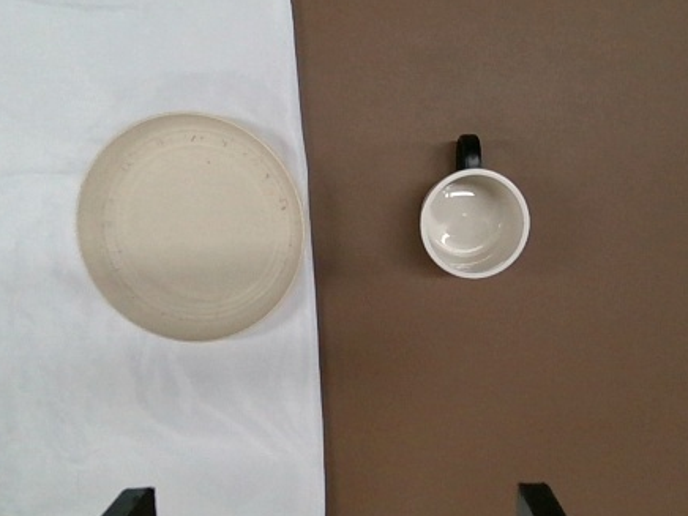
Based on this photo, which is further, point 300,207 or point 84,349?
point 84,349

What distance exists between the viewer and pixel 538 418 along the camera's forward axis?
0.64 m

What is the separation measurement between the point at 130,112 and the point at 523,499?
57.5cm

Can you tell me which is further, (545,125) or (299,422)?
(299,422)

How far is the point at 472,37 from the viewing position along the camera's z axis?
1.929 ft

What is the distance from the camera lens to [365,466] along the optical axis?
661mm

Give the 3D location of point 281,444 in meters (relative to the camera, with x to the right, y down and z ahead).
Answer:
(-0.066, 0.201, 0.657)

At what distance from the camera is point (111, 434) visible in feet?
2.20

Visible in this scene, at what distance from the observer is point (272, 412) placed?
25.69 inches

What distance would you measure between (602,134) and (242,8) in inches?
14.57

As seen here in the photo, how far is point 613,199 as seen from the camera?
0.60m

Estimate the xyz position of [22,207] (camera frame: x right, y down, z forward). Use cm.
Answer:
(-32.6, -5.1, 64.0)

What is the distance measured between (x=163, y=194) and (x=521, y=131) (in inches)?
14.23

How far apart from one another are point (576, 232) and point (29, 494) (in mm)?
659

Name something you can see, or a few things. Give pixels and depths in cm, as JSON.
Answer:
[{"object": "mug", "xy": [474, 223], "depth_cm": 61.1}]

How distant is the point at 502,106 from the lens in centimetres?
59.5

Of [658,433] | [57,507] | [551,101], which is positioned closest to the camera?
[551,101]

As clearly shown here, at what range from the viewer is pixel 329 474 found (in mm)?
665
